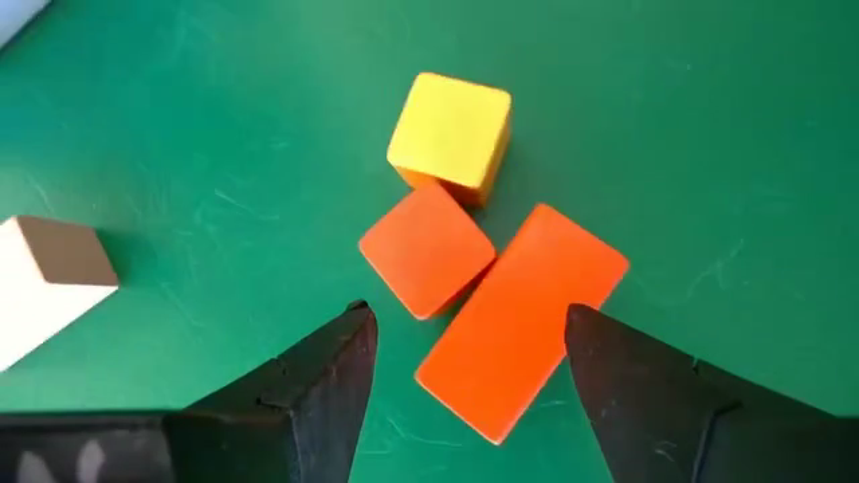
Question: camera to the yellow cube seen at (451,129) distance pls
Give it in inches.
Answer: 4.7 inches.

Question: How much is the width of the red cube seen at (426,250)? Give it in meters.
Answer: 0.029 meters.

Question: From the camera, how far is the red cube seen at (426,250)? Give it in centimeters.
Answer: 11.9 centimeters.

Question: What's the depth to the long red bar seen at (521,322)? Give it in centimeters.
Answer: 11.4 centimeters.

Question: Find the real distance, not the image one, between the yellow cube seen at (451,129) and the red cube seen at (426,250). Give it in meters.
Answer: 0.034 meters.

